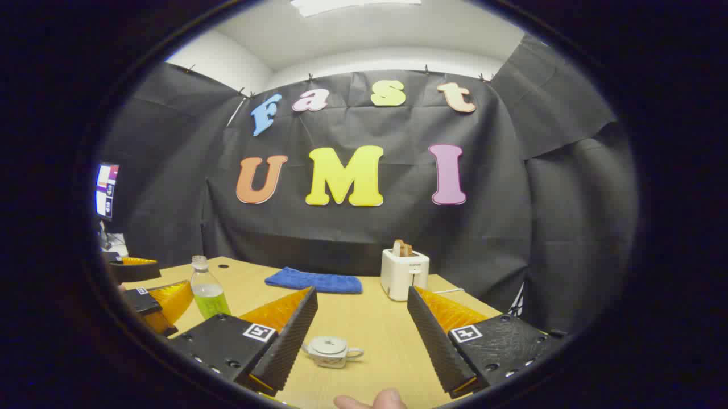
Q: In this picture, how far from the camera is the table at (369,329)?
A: It's about 34.3 cm away.
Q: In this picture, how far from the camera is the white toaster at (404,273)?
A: It's about 50.1 cm away.
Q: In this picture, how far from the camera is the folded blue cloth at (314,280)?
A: It's about 60.6 cm away.
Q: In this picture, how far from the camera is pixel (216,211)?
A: It's about 81.5 cm away.
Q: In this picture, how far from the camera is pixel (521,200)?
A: It's about 62.0 cm away.
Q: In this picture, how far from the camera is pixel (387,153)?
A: It's about 77.9 cm away.
